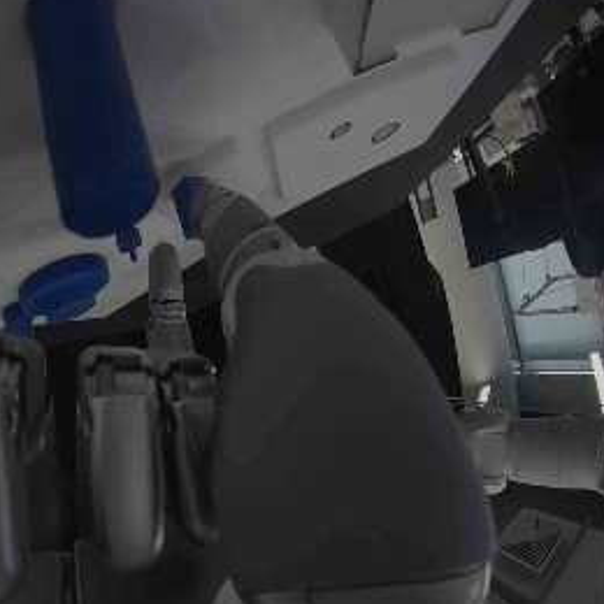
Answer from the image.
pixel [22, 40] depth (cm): 3.5
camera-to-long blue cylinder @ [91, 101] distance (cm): 3.5
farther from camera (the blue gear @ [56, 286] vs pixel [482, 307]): pixel [482, 307]
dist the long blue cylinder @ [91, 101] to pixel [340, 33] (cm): 9.0
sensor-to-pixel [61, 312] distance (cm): 15.5
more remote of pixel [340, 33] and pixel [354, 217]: pixel [354, 217]
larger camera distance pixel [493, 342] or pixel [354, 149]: pixel [493, 342]
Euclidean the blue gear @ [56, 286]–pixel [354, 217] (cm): 48.0
